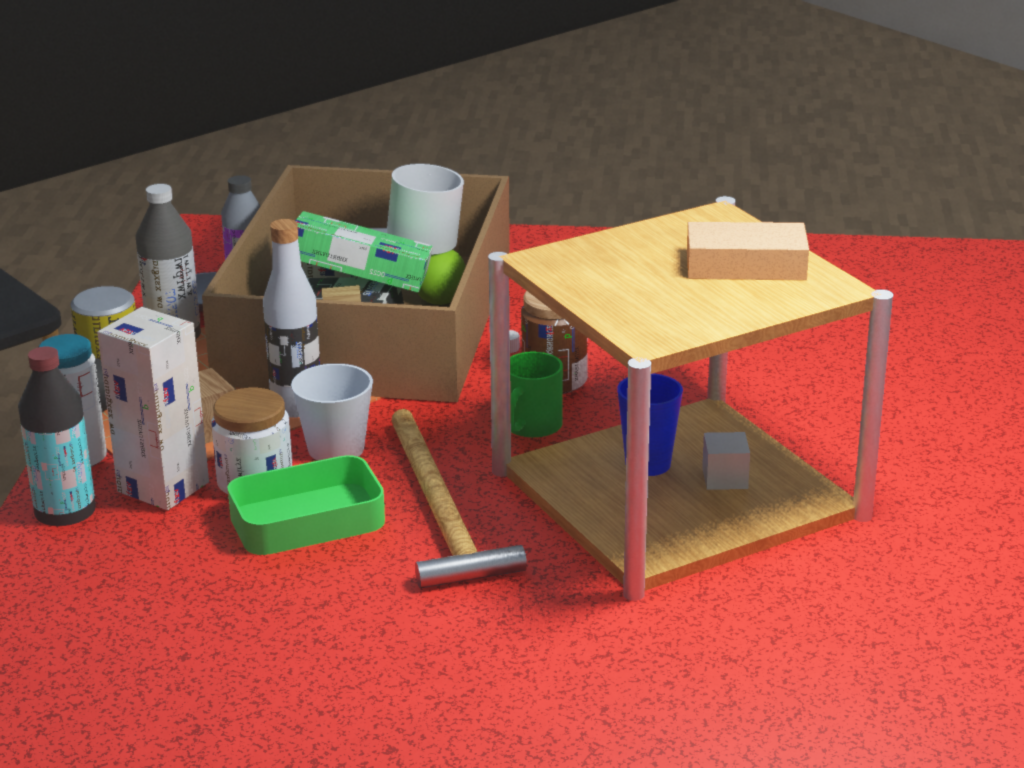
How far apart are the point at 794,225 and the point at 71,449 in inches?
30.91

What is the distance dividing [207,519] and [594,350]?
57.0 centimetres

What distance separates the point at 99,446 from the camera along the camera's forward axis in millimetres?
2167

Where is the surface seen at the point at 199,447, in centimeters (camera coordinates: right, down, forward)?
(-33.8, 6.9, 210.7)

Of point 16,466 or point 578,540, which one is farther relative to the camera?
point 16,466

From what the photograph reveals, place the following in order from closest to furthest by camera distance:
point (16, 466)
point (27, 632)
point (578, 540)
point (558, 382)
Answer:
1. point (27, 632)
2. point (578, 540)
3. point (558, 382)
4. point (16, 466)

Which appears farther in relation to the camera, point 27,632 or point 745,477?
point 745,477

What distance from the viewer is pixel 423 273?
236.9 cm

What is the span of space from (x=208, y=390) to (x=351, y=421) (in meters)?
0.176

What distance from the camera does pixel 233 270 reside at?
93.24 inches

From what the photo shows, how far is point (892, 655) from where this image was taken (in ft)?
6.091

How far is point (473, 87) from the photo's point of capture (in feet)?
18.378

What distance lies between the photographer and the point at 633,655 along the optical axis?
1.860 m

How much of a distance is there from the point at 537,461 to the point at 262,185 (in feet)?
9.764

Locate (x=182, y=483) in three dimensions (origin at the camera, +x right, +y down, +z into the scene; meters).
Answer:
(-0.354, 0.107, 2.098)

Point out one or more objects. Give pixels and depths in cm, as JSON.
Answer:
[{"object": "jar", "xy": [249, 434], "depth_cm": 206.9}, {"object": "bottle", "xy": [167, 259], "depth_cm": 236.6}]

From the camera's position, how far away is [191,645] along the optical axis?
1881 mm

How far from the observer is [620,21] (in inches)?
240.52
